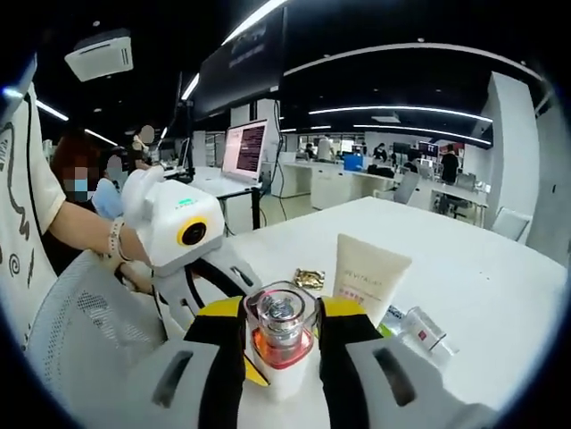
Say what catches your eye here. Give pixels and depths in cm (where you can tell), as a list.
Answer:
- cream tube (366, 273): 12.5 cm
- gold foil packet (310, 279): 37.2 cm
- small clear tube (419, 329)
- bottle (281, 335): 8.7 cm

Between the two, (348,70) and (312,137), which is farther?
(312,137)

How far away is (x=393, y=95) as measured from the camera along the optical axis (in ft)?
10.368

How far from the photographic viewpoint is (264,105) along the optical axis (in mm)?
4277

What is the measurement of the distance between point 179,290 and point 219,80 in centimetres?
81.6

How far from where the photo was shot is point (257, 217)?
87.4cm

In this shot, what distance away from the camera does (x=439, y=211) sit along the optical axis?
2.556 meters

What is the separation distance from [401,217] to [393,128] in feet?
17.919

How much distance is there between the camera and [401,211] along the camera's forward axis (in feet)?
2.687

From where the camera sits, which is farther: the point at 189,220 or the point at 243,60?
the point at 243,60

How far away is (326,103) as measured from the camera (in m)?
4.590

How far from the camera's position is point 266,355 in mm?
93

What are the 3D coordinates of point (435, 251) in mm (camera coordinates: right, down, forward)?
(477, 114, 435)

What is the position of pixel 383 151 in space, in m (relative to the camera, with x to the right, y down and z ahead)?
(2.841, -1.781, 4.561)

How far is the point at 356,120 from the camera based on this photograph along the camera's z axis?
4851mm

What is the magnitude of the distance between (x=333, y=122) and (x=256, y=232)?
5.413 m

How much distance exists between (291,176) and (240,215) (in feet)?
6.466
